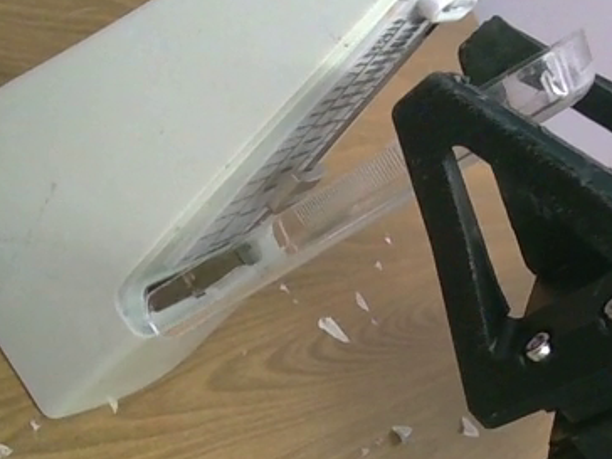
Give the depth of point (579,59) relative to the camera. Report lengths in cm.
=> 15.7 cm, roughly.
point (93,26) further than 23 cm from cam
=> Yep
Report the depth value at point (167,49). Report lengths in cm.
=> Roughly 18.0 cm from the viewpoint.
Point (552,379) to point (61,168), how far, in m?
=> Best guess: 0.154 m.
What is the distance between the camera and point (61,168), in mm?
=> 210 mm from the camera.
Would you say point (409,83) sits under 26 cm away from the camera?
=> Nope
